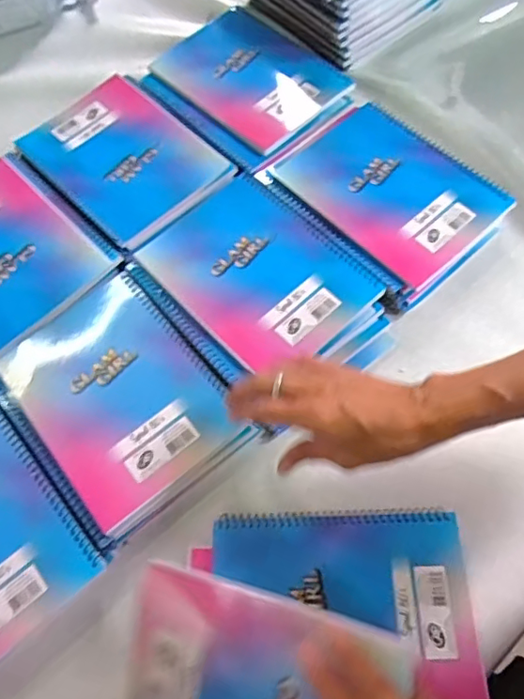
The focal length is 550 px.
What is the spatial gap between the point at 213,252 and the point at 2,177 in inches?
9.96

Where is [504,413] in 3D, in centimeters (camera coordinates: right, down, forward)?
(15.7, 4.2, 35.0)

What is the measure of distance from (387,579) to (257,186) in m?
0.392

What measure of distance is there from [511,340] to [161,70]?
1.643 ft

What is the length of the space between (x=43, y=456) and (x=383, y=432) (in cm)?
29.4

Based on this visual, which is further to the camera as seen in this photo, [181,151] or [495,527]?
[181,151]

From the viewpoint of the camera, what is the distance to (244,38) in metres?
0.672

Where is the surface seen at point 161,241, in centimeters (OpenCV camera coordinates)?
(-10.0, -10.7, 54.7)

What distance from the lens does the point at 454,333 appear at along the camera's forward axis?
52.5cm

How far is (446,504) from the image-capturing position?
0.445 meters

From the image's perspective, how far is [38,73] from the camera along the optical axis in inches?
28.30

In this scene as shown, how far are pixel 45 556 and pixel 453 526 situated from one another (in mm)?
325

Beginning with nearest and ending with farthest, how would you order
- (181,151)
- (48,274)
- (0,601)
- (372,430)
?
1. (372,430)
2. (0,601)
3. (48,274)
4. (181,151)

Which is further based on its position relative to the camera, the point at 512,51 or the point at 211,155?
the point at 512,51

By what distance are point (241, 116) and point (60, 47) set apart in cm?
30.8

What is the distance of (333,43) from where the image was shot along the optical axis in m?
0.654

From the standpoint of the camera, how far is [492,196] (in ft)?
1.789

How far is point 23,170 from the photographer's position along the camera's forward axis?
1.955ft

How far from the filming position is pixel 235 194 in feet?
1.860

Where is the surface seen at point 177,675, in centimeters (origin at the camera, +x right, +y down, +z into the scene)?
(-5.7, 21.9, 36.7)

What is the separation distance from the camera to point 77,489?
0.454 metres

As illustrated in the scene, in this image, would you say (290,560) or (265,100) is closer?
(290,560)

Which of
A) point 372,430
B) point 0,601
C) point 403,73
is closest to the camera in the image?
point 372,430
